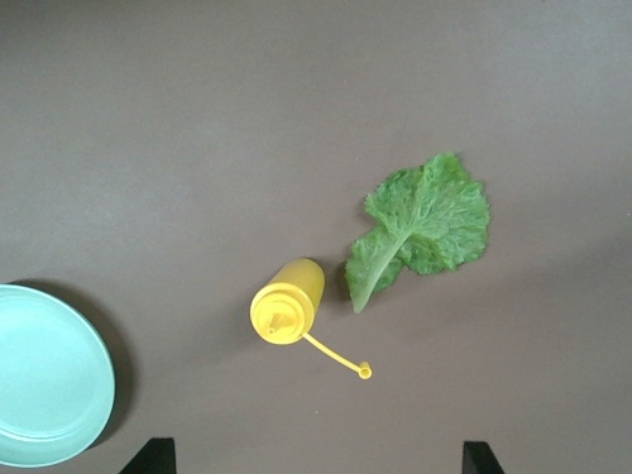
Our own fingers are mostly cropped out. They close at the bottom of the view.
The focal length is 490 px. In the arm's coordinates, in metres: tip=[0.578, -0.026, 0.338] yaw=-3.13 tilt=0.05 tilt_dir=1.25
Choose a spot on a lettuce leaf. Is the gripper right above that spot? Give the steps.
Lettuce leaf: pixel (422, 225)
Going straight down, the gripper lands at: (346, 285)
Error right in the image ≈ 0.075 m
Error up in the image ≈ 0.056 m
Image right, in the arm's axes = (cos(yaw), sin(yaw)) = (cos(-3.13), sin(-3.13)) = (-1.000, -0.012)
Image up, in the arm's axes = (-sin(yaw), cos(yaw)) = (0.012, -1.000)
Move = error right * image right + error up * image up = 0.075 * (-1.000, -0.012) + 0.056 * (0.012, -1.000) = (-0.074, -0.057) m
Goal = tip + move = (0.578, -0.026) + (-0.074, -0.057) = (0.504, -0.083) m
Length of the move = sqrt((-0.074)^2 + (-0.057)^2) = 0.093 m
Lined up (within 0.02 m)? 0.093 >= 0.02, so no
